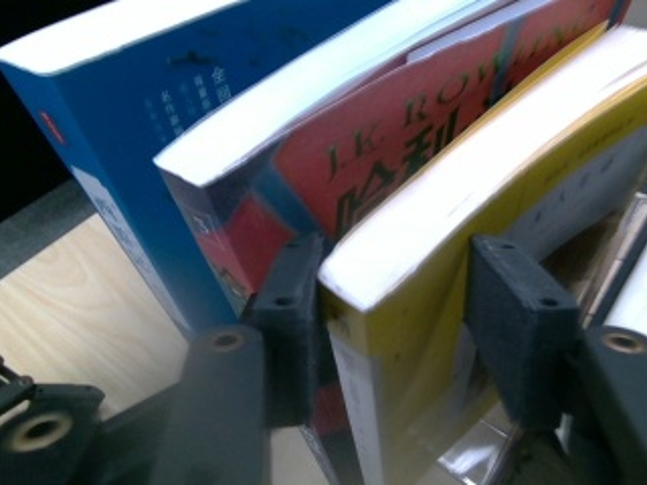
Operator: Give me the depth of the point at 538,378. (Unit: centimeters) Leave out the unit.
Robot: 7.0
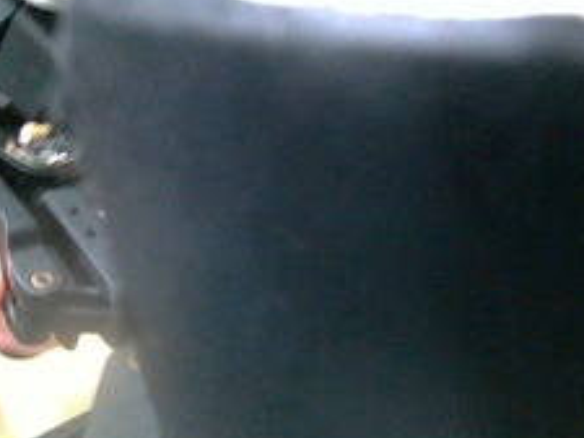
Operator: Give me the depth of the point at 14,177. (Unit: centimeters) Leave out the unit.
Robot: 17.7
